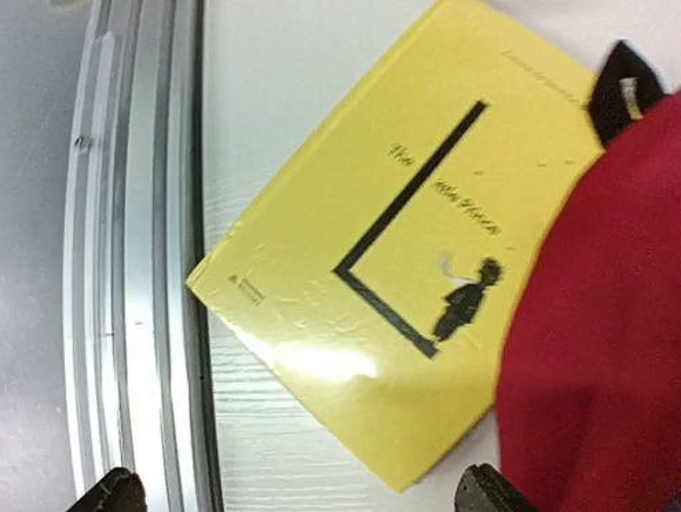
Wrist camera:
- How far does the camera sit from the spot at pixel (63, 72) in millimeters?
= 288
- Let me know the depth of the spot at pixel (622, 61). Give it in millimeters.
= 190
- 300 millimeters — is the spot at pixel (153, 314) closer than that to the camera?
= yes
- does the spot at pixel (462, 417) sit closer to the lens than the spot at pixel (219, 435) does
= yes
- Report the point-to-point distance between the spot at pixel (462, 417) and the spot at pixel (153, 314). Give it in millimeters.
= 165
